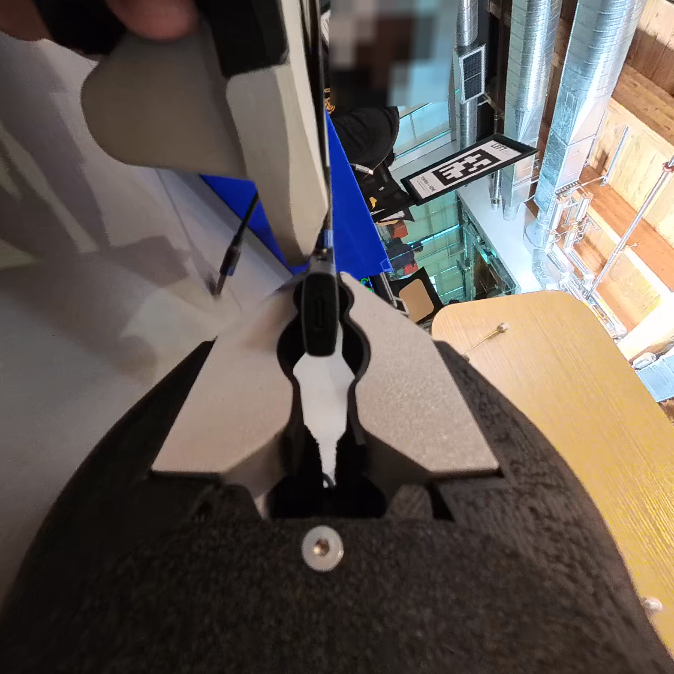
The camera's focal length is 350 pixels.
<question>Camera-wise, pixel (x=366, y=141) or pixel (x=532, y=70), which is closer?</question>
<answer>pixel (x=366, y=141)</answer>
<question>Camera-wise, pixel (x=308, y=183) or pixel (x=449, y=187), which is closer?</question>
<answer>pixel (x=308, y=183)</answer>
<question>Camera-wise, pixel (x=485, y=46) or pixel (x=99, y=67), which is closer?</question>
<answer>pixel (x=99, y=67)</answer>
<question>Roughly how far is pixel (x=99, y=67) from pixel (x=449, y=187) in the actual scene? In cm, please.</question>
<answer>95.4 centimetres</answer>
<question>Could you estimate how far pixel (x=632, y=391) is from the camera? In cm, please.</question>
<answer>41.1 centimetres</answer>
<question>What distance separates pixel (x=366, y=141) from pixel (x=308, y=183)? In cm, please.</question>
<answer>120.0 centimetres</answer>
